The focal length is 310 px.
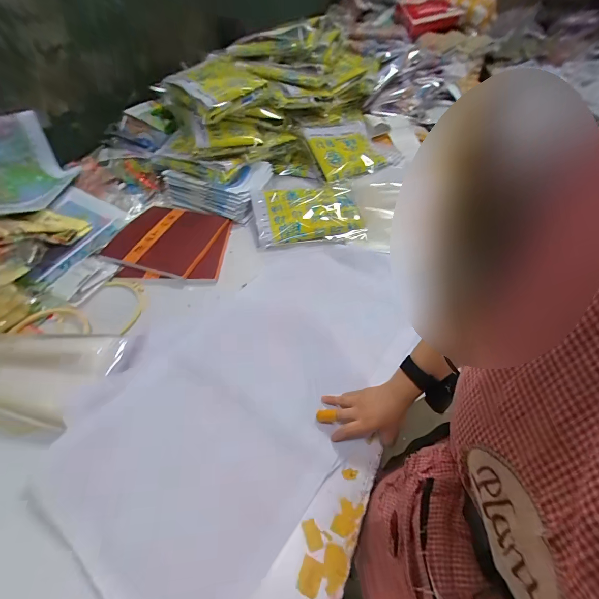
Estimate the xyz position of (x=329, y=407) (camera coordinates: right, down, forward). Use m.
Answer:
(0.060, 0.216, 0.620)

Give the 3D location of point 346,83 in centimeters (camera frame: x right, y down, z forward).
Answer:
(18.9, -86.5, 124.0)

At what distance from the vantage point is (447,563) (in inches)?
10.95

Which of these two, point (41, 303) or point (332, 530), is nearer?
point (332, 530)

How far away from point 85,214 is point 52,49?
1.533ft

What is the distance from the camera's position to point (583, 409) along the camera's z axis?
182mm

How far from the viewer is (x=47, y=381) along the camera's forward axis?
59.8cm

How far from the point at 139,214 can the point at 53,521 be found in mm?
751

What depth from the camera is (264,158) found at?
1.067 meters

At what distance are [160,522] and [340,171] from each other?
43.19 inches

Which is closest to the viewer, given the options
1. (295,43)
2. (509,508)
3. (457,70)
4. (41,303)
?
(509,508)

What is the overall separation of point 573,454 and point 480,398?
0.067 meters

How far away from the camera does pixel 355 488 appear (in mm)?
541

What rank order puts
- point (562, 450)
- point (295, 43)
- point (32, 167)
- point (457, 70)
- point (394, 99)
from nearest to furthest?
point (562, 450), point (32, 167), point (295, 43), point (394, 99), point (457, 70)

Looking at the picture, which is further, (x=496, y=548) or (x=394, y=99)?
(x=394, y=99)

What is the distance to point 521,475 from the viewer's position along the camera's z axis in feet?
0.667

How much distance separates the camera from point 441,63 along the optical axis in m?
1.495

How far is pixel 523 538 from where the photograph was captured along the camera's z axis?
0.640 feet

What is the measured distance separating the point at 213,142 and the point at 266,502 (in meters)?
0.946

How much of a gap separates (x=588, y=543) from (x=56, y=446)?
72.1 cm

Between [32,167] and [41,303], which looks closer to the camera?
[41,303]

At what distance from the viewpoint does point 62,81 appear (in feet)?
2.800

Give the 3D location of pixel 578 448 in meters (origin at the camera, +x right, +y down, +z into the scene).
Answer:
(0.161, 0.086, 0.179)
